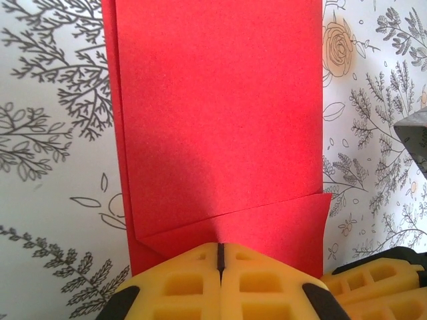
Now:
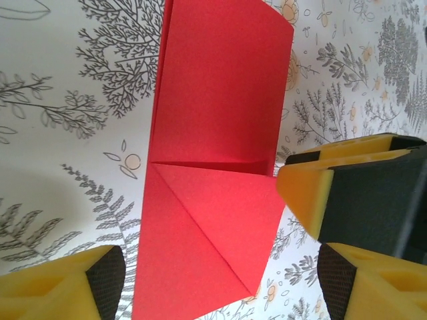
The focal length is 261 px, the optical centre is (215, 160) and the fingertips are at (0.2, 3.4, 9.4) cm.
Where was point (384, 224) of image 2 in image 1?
out of view
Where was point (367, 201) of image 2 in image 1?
out of view
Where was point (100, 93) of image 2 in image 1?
[54, 102]
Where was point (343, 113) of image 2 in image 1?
[412, 101]
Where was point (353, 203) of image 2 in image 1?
out of view
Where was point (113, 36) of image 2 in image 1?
[67, 9]
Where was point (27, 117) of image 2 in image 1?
out of view
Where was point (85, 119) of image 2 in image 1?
[31, 148]
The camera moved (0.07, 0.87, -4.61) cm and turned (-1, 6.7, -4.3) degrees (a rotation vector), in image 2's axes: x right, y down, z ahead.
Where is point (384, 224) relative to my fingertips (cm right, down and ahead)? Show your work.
In image 1: out of view, so can't triangulate
Estimated depth ≈ 10.8 cm
Right of the camera = (x - centre x) · depth / focal length = (384 - 215) · 10.8 / 261 = 7.0 cm
Down from the camera = (y - centre y) · depth / focal length = (224 - 160) · 10.8 / 261 = 2.6 cm
Offset = (right, down, depth) - fingertips = (7.0, 2.6, 10.8) - (0.2, 3.4, 9.4) = (6.8, -0.8, 1.4) cm
Is that point where the fingertips would close? no
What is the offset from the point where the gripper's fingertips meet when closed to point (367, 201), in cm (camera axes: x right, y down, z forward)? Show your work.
In image 1: out of view, so can't triangulate
Estimated depth ≈ 10.9 cm
Right of the camera = (x - centre x) · depth / focal length = (367 - 215) · 10.9 / 261 = 6.3 cm
Down from the camera = (y - centre y) · depth / focal length = (201 - 160) · 10.9 / 261 = 1.7 cm
Offset = (right, down, depth) - fingertips = (6.3, 1.7, 10.9) - (0.2, 3.4, 9.4) = (6.1, -1.7, 1.5) cm
Is that point where the fingertips would close? no
